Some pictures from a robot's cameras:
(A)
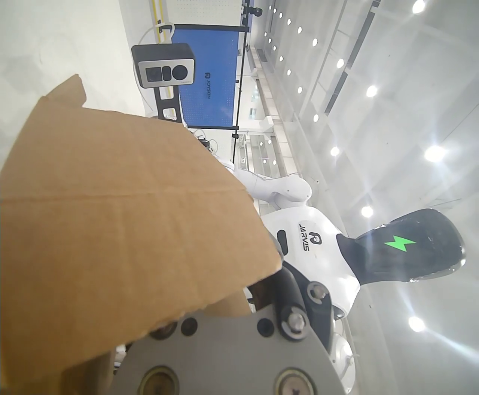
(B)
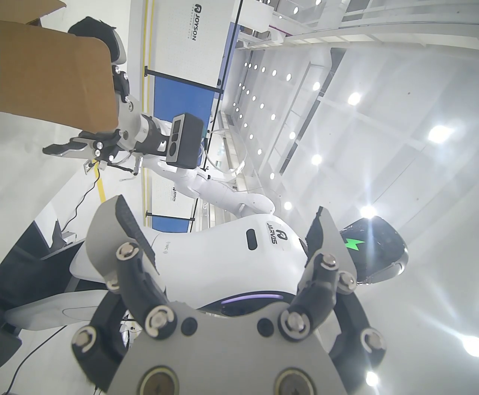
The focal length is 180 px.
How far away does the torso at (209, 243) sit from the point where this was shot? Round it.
48 centimeters
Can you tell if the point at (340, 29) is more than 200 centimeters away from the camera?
Yes
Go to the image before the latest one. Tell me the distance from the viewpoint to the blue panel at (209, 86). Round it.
278 centimeters
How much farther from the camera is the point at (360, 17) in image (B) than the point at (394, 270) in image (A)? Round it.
280 centimeters
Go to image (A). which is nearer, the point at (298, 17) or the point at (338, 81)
The point at (338, 81)
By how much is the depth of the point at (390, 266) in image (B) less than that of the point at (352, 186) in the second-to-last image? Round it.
396 centimeters
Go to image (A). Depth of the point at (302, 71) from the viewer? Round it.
579 centimeters
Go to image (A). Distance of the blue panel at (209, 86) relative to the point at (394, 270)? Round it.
316 centimeters
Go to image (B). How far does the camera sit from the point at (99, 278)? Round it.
41 centimeters
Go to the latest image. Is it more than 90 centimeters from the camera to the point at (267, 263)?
No
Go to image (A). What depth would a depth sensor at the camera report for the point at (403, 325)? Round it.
297 centimeters
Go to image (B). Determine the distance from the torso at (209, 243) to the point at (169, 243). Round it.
11 centimeters
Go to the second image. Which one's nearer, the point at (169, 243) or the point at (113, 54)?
The point at (113, 54)
